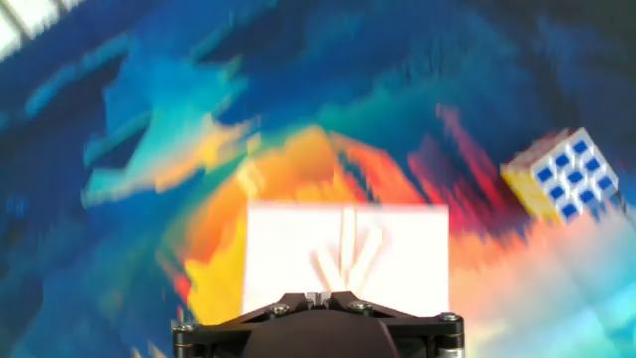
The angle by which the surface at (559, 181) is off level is 2°.
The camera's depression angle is 86°.
